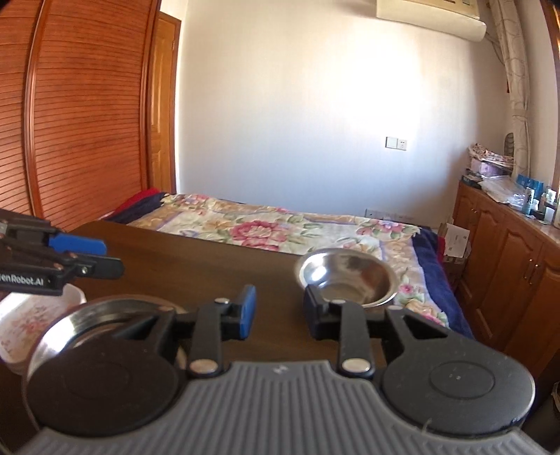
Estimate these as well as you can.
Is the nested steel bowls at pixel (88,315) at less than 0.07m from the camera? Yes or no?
No.
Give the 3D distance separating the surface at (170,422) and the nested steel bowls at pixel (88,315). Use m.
Best guess: 0.178m.
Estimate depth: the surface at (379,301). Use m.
I'd estimate 0.257m.
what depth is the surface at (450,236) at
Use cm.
Depth: 154.0cm.
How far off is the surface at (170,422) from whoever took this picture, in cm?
Its depth is about 3.9cm.
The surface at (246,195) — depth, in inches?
Looks like 86.2in.
